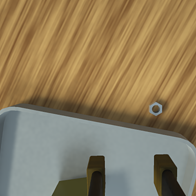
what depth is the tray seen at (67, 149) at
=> 280 mm
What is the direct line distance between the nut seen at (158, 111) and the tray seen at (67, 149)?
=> 134 mm
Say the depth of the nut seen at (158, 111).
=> 261 mm
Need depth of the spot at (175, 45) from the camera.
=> 255 mm
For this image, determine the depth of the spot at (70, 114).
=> 263 mm
